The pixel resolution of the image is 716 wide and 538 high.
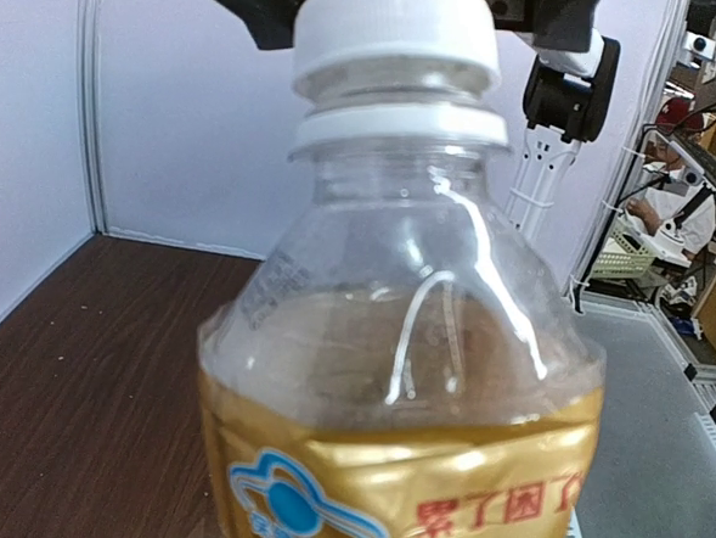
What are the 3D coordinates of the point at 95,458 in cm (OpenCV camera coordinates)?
(-28.5, 19.7, 34.5)

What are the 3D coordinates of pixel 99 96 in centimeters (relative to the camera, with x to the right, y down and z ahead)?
(-50.2, -33.7, 64.0)

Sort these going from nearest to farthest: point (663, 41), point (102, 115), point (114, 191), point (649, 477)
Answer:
point (649, 477), point (663, 41), point (102, 115), point (114, 191)

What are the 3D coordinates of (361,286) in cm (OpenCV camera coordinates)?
(0.1, 0.3, 6.1)

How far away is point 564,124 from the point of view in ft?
1.337

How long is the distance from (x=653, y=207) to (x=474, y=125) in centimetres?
135.3

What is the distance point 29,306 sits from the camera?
1.685ft

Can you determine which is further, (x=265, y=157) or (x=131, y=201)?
(x=131, y=201)

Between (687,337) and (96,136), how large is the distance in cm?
309.9

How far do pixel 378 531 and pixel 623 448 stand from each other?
581mm

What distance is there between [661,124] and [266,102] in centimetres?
68.3

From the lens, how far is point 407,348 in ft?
0.184

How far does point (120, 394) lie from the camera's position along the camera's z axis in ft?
1.388

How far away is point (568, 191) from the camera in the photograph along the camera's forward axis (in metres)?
0.669

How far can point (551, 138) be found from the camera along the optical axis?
42.2 cm

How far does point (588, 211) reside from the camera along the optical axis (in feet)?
2.240

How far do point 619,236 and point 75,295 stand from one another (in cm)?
124.9

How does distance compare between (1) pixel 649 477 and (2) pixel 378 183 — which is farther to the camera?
(1) pixel 649 477

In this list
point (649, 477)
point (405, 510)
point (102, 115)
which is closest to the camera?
point (405, 510)

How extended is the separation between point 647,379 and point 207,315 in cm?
74.2

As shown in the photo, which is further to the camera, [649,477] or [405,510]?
[649,477]

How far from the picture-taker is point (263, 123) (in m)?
0.655

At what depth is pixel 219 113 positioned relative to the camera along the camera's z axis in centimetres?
65.2
